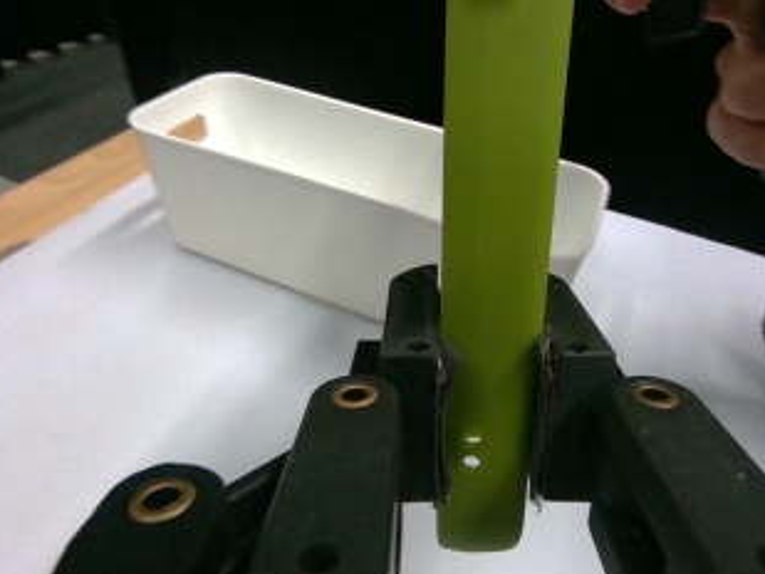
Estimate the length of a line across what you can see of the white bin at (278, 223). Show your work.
Real size ~ 12.7 cm
Opposite edges: (260, 274), (309, 95)
Size in pixels = sqrt((309 - 260)**2 + (274 - 95)**2) = 186 px
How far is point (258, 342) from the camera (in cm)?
32.3
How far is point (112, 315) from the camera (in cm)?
32.8
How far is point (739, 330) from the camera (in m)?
0.374
